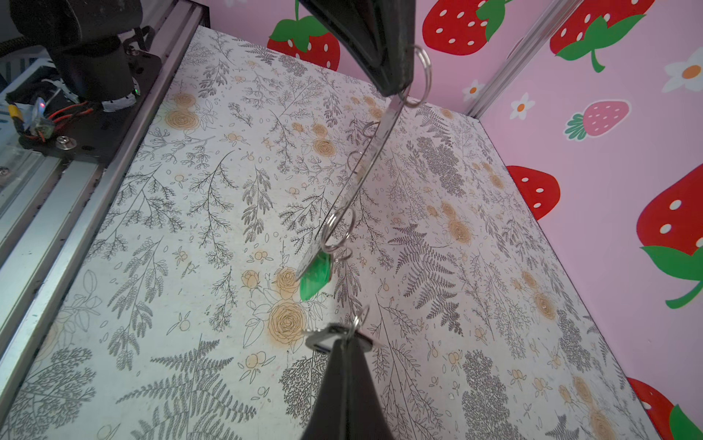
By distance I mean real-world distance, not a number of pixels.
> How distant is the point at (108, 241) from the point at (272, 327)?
7in.
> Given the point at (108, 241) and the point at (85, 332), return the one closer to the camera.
The point at (85, 332).
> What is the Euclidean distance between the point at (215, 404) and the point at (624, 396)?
22in.
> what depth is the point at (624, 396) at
14in.
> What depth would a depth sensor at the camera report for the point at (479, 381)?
12in.
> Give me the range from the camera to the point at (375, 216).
15in.
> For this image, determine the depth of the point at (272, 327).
10in.
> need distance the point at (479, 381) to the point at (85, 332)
15in.
